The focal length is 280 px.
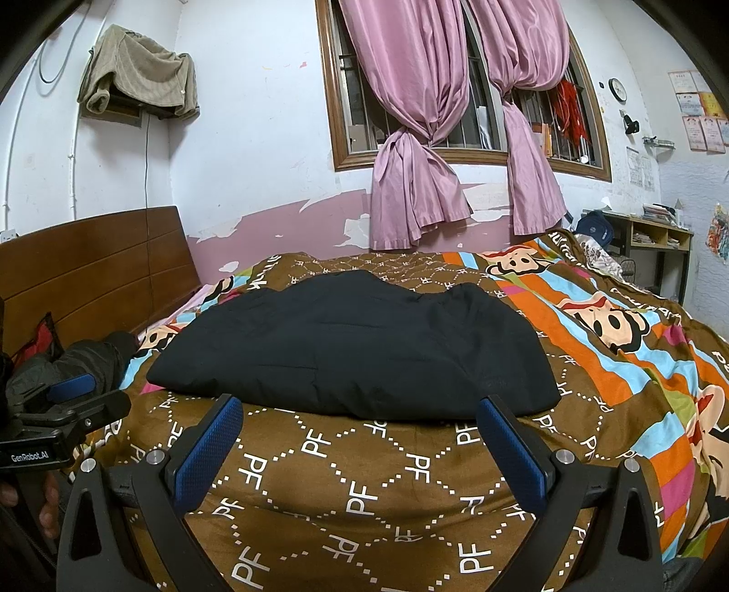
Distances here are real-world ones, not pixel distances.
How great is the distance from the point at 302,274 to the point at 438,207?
2.252 feet

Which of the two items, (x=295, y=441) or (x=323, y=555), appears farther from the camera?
(x=295, y=441)

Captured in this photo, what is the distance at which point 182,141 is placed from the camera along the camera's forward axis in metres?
1.06

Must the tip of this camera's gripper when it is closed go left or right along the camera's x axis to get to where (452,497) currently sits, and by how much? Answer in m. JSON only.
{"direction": "right", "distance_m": 0.083}

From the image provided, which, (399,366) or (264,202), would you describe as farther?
(264,202)

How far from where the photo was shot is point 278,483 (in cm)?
21.5

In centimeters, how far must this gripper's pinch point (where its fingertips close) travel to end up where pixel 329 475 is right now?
14.8

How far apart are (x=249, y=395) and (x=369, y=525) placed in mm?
186

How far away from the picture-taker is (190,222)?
1.25m

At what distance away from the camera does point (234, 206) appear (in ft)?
4.04

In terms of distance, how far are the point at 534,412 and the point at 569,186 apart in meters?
1.60

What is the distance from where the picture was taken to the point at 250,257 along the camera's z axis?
1.34 metres

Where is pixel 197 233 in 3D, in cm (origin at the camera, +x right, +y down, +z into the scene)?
(-87.4, -44.6, 127.3)

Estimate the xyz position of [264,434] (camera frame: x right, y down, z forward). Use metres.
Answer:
(-0.098, 0.121, 0.259)

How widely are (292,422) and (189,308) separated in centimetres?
106.7

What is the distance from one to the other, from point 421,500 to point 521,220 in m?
1.40

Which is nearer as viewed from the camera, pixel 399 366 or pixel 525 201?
pixel 399 366

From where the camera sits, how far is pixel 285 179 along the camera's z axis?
1.19m

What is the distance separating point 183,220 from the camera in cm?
123.8

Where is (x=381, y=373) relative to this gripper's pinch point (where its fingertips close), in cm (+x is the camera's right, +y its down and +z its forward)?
(2.0, 1.9, 14.0)

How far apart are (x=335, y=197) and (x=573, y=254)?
1.15 metres

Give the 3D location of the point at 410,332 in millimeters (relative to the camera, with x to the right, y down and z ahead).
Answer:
(56, 17, 309)

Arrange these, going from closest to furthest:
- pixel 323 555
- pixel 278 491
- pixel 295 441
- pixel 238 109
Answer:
pixel 323 555 → pixel 278 491 → pixel 295 441 → pixel 238 109

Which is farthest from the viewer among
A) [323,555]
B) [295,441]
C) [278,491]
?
[295,441]

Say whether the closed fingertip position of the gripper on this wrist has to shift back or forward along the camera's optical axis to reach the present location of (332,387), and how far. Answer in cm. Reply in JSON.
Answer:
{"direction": "forward", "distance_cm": 14.1}

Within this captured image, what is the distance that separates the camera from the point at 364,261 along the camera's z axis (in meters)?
1.17

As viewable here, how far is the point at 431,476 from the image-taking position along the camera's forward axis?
0.767 ft
